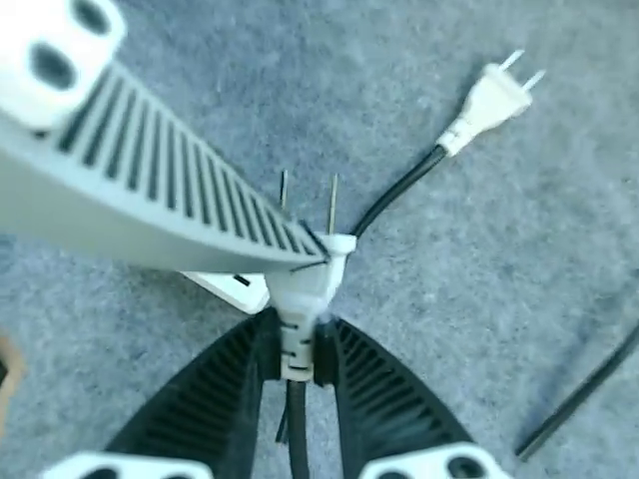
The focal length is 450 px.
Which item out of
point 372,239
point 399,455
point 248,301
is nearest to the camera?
point 399,455

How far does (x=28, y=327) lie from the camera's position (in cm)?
16.7

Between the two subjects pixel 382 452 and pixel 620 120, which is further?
pixel 620 120

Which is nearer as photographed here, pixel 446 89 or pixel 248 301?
pixel 248 301

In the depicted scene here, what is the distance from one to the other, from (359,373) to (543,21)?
183 millimetres

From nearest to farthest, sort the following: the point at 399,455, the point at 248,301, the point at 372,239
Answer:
the point at 399,455 → the point at 248,301 → the point at 372,239

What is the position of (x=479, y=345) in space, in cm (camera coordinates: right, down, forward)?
(5.8, 4.2, 17.7)

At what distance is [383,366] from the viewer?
0.10 m

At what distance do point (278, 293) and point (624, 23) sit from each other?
0.20m

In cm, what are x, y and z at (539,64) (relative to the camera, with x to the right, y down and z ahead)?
(9.1, -7.7, 19.7)

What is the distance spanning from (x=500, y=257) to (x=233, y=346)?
0.398 feet

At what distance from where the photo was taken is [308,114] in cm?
18.7

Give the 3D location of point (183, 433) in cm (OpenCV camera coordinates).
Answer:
(-2.7, 3.5, 8.2)

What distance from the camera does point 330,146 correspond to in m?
0.19

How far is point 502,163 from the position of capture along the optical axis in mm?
189

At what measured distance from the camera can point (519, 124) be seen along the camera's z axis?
0.19 meters

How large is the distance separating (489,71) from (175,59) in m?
0.13

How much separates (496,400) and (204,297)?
0.12 m

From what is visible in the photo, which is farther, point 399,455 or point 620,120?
point 620,120

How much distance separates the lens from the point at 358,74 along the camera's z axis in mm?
191

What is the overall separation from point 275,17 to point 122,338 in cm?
14.5

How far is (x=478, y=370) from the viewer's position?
175 mm

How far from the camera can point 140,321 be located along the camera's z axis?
16.9 centimetres
